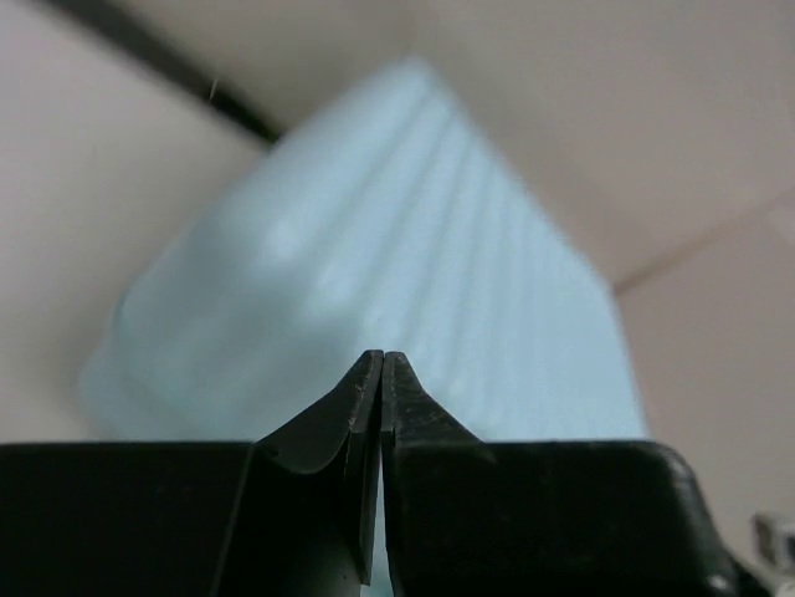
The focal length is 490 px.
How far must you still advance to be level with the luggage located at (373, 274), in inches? 3.7 in
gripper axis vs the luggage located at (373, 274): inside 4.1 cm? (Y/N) N
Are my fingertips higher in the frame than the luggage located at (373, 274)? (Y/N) N
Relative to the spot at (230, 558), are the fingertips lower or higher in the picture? higher
